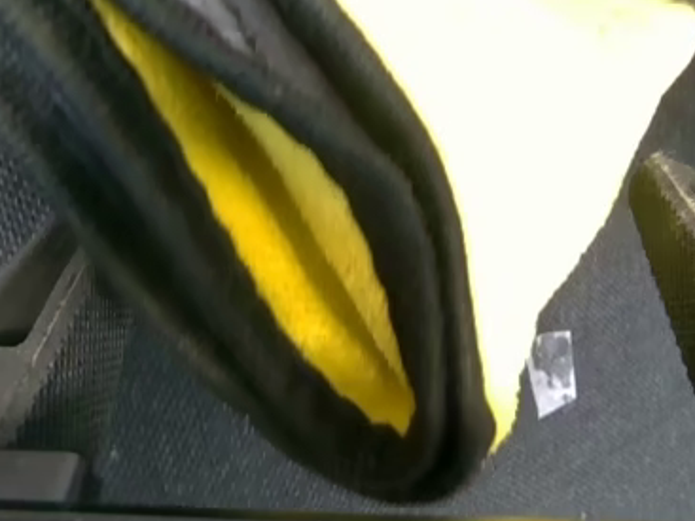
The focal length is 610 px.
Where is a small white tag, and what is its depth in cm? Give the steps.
Location: (552, 372)
Edge pixels: (547, 332), (555, 409)
Size in pixels = sqrt((555 - 547)^2 + (409 - 332)^2) = 77 px
Physical size: about 2.4 cm
Depth = focal length * physical size / size in pixels = 610 * 2.4 / 77 = 19.0 cm
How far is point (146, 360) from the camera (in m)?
0.13
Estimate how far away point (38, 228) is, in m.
0.11
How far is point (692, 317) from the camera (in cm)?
9.9
